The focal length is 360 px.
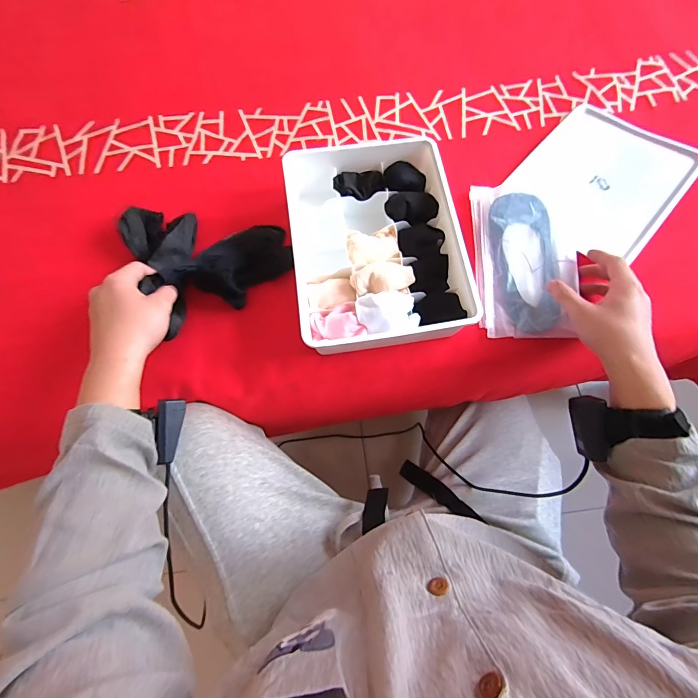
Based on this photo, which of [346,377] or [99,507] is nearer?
[99,507]

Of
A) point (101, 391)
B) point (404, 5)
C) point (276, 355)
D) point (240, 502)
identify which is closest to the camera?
point (101, 391)

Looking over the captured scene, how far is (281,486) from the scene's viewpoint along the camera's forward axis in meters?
0.479

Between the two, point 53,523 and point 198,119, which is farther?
point 198,119

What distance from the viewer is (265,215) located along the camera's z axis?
568 mm

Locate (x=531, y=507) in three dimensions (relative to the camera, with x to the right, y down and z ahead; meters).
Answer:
(0.267, 0.231, 0.527)

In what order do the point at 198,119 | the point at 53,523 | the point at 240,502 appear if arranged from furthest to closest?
the point at 198,119
the point at 240,502
the point at 53,523

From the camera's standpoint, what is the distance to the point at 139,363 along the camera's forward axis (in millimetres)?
387

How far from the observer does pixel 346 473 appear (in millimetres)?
1233

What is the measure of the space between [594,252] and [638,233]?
0.099 metres

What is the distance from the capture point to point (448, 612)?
0.266 metres

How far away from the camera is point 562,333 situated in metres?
0.470

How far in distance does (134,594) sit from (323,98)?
0.742 meters

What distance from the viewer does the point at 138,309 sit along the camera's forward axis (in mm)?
400

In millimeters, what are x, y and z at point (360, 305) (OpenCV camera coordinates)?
(14, -54, 446)

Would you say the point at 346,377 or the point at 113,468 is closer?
the point at 113,468

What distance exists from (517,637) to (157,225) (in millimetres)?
611

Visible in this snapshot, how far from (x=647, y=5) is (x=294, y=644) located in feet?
3.754

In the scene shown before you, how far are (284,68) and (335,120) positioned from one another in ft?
0.527

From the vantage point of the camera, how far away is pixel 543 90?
648 millimetres

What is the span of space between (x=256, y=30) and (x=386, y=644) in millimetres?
929

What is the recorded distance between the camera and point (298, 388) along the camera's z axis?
0.502 metres

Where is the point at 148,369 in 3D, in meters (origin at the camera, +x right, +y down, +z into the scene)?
(-0.262, 0.027, 0.473)
